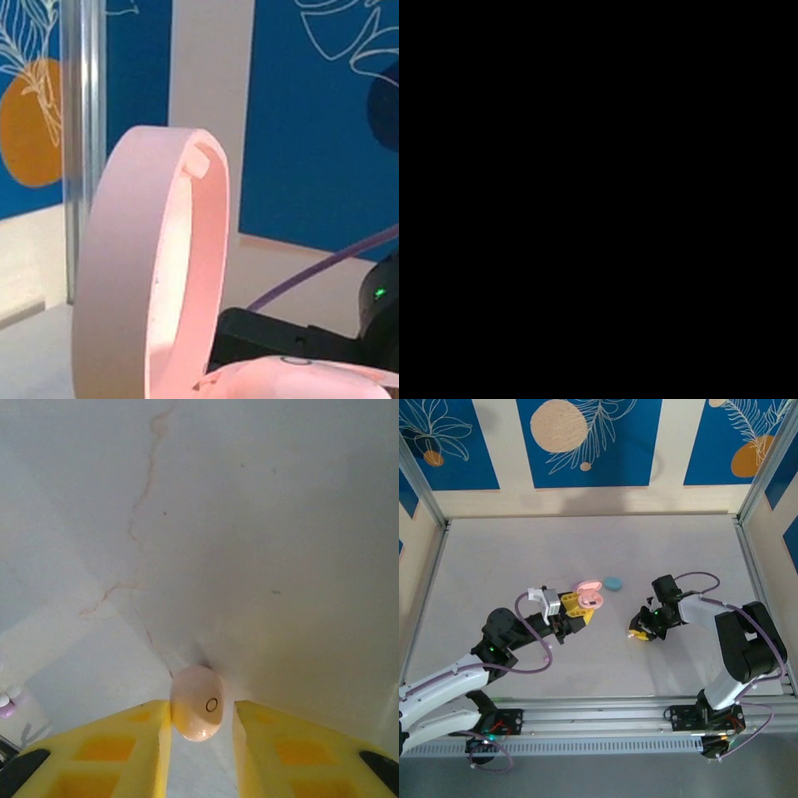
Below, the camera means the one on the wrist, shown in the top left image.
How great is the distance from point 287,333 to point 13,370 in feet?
1.544

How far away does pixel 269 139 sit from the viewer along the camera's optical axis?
2.544ft

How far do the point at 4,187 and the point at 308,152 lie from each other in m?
0.371

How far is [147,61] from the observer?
0.847 meters

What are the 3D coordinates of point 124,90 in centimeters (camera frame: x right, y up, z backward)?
(-9.4, 14.1, -87.4)

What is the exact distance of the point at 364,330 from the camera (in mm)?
293

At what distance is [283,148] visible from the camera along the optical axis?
0.767m

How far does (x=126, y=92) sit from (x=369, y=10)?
34.1cm

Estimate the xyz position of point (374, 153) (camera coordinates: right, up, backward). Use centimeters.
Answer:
(19.9, 5.3, -70.8)

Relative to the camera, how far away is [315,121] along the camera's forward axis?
0.740 meters

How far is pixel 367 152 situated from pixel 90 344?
67.0cm

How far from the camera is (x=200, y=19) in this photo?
0.797 m

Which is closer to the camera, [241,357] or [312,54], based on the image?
[241,357]

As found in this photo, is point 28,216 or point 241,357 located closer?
point 241,357

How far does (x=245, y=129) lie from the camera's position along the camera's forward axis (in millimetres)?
791

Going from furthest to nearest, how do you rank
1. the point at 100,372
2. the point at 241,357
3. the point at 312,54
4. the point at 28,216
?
the point at 28,216
the point at 312,54
the point at 241,357
the point at 100,372

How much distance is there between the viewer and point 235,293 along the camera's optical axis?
0.840 m

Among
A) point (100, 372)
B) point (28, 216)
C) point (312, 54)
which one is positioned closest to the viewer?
point (100, 372)

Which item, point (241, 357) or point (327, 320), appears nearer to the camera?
point (241, 357)

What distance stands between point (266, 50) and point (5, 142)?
1.082 feet

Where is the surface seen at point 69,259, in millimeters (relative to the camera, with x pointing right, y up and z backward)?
(-178, -86, -935)

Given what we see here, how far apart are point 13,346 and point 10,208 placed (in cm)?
17.2

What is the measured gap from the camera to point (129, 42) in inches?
33.69
